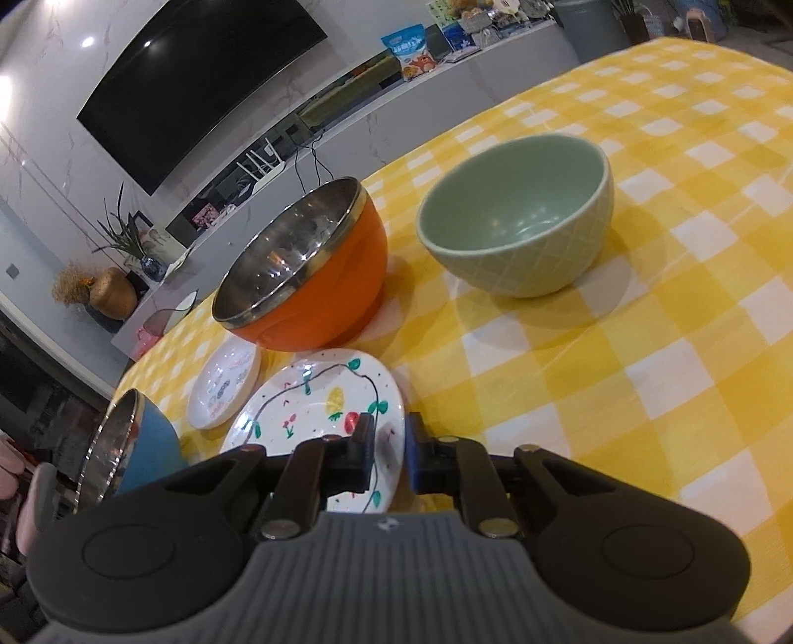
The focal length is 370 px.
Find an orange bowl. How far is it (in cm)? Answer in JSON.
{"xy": [317, 278], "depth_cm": 17.8}
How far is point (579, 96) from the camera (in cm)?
27.6
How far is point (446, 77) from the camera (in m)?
1.176
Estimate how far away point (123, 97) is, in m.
1.131
